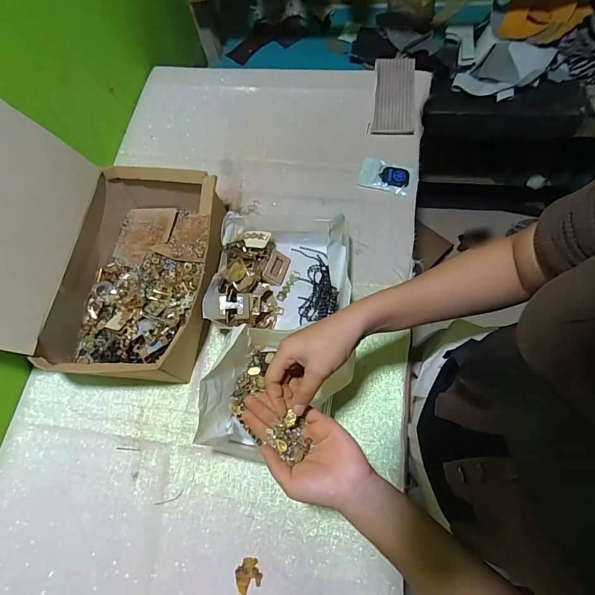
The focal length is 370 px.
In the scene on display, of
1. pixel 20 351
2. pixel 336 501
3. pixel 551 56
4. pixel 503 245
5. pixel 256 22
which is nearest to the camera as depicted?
pixel 336 501

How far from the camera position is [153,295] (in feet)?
1.91

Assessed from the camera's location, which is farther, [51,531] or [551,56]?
[551,56]

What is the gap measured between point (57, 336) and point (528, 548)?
1.936 feet

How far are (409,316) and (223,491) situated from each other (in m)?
0.36

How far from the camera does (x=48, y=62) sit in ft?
1.95

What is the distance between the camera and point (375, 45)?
0.93 m

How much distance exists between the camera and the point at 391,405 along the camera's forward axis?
0.54 meters

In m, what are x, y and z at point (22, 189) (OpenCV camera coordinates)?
(-0.384, -0.150, 0.516)

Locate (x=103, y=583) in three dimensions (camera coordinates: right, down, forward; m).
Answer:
(-0.254, 0.375, 0.484)

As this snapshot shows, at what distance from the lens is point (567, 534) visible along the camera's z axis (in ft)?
0.67

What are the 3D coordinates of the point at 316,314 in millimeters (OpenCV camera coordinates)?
(30, 26, 579)

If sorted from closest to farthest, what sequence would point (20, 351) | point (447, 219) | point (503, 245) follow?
point (503, 245) < point (20, 351) < point (447, 219)

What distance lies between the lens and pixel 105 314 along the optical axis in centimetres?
59.0

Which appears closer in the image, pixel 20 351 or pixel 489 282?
pixel 489 282

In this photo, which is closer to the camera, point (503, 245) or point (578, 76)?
point (503, 245)

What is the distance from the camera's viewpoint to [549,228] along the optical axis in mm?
320

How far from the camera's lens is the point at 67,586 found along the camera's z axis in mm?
485

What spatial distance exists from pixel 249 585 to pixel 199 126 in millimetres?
778

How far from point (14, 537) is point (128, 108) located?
0.79 m

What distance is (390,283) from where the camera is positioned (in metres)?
0.61

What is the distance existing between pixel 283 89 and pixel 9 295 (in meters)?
0.62

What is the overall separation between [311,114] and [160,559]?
78.5 cm
